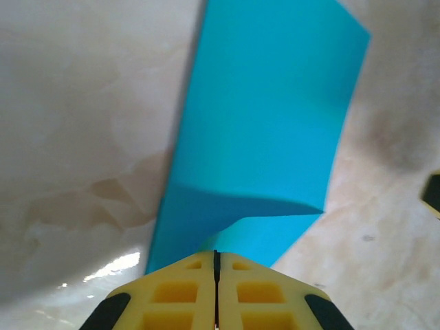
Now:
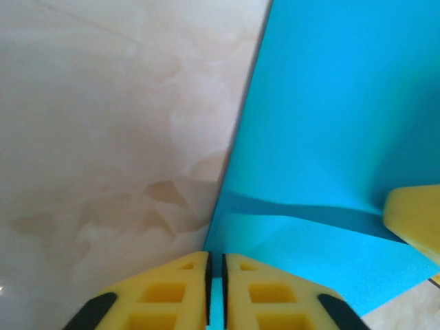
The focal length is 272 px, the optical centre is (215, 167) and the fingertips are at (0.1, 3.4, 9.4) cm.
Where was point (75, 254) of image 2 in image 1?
[23, 252]
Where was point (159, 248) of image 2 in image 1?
[108, 243]
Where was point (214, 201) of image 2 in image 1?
[160, 196]
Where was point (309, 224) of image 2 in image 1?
[258, 214]
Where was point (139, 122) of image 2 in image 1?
[81, 125]
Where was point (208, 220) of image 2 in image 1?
[155, 214]
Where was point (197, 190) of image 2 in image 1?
[142, 187]
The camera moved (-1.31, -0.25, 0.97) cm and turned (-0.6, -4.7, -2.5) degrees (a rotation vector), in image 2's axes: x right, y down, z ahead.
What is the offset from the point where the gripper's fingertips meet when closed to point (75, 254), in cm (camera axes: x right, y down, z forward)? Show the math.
In image 1: (23, 252)
Lens distortion: small
Without the rotation = (23, 252) rotated by (0.6, 4.7, 2.5) degrees = (52, 237)
Disparity in x = 52 − 75 = -23 px
Pixels from centre = 52 − 215 = -163 px
Depth = (focal length × move right − pixels from centre × move ahead) / disparity = (272 × (-1.31) − (-163) × 0.97) / (-23) = (-356.32 − (-158.11)) / (-23) = -198.21 / (-23) = 8.6 cm
Right of the camera = (x − centre x) × depth / focal length = (75 − 215) × 8.6 / 272 = -4.4 cm
Down from the camera = (y − centre y) × depth / focal length = (254 − 167) × 8.6 / 272 = 2.8 cm
Offset = (right, down, depth) − fingertips = (-4.4, 2.8, 8.6) − (0.1, 3.4, 9.4) = (-4.5, -0.6, -0.8) cm
Would closing now pinch that exact spot? maybe
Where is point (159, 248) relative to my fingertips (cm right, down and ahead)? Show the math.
In image 1: (108, 243)
Lens distortion: small
Without the rotation = (108, 243) rotated by (0.6, 4.7, 2.5) degrees = (130, 234)
Disparity in x = 130 − 159 = -29 px
Pixels from centre = 130 − 215 = -85 px
Depth = (focal length × move right − pixels from centre × move ahead) / disparity = (272 × (-1.31) − (-85) × 0.97) / (-29) = (-356.32 − (-82.45)) / (-29) = -273.87 / (-29) = 9.4 cm
Right of the camera = (x − centre x) × depth / focal length = (159 − 215) × 9.4 / 272 = -1.9 cm
Down from the camera = (y − centre y) × depth / focal length = (248 − 167) × 9.4 / 272 = 2.8 cm
Offset = (right, down, depth) − fingertips = (-1.9, 2.8, 9.4) − (0.1, 3.4, 9.4) = (-2.0, -0.6, 0.0) cm
Would closing now pinch that exact spot? maybe
